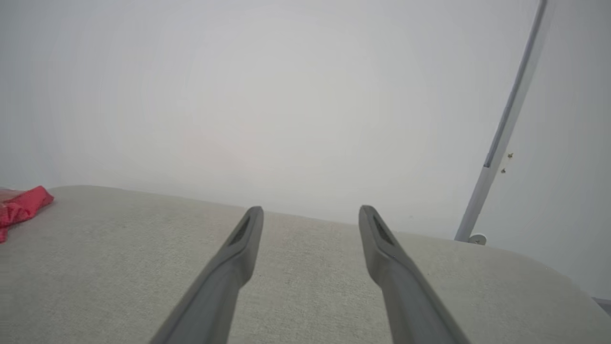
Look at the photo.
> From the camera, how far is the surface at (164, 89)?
Roughly 0.550 meters from the viewpoint.
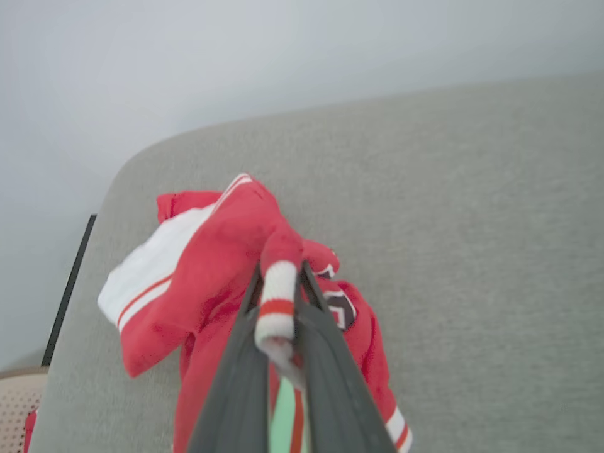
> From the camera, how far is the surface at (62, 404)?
Roughly 0.221 meters from the viewpoint.
